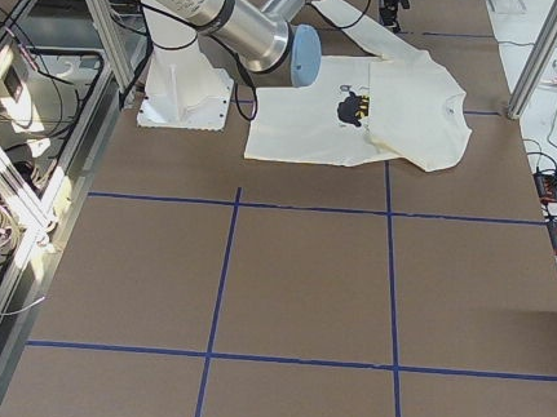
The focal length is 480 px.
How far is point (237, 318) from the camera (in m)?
1.072
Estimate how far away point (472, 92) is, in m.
1.512
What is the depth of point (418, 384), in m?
0.987
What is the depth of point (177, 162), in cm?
134.1
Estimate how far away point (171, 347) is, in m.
1.031
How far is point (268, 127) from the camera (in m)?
1.404
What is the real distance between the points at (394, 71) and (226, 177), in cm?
68.0
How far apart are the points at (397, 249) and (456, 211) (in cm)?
20.7
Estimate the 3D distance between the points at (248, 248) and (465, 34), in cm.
115.1
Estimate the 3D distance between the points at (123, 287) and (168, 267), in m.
0.110
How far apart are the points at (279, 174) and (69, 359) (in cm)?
67.4
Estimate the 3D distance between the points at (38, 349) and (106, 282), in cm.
19.6
